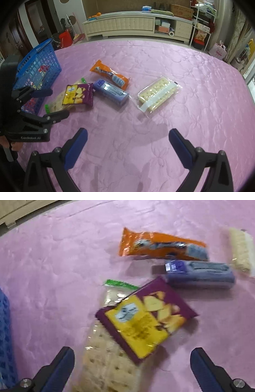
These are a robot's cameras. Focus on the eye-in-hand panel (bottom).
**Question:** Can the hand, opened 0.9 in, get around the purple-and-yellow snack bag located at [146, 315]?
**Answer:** No.

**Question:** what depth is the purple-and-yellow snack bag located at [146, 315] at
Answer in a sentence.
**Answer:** Relative to the camera, the purple-and-yellow snack bag located at [146, 315] sits at a depth of 139 mm.

